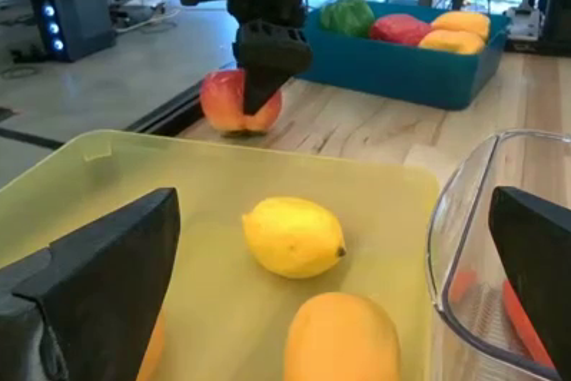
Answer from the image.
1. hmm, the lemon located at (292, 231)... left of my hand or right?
left
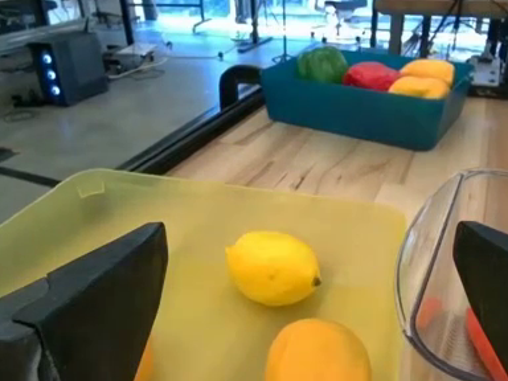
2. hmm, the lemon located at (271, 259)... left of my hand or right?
left
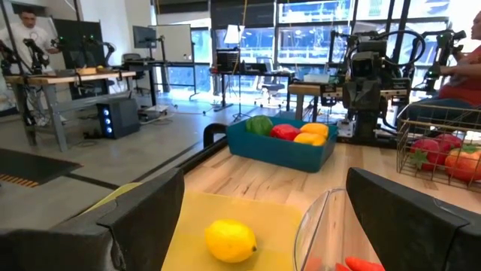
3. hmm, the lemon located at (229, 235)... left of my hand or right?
left
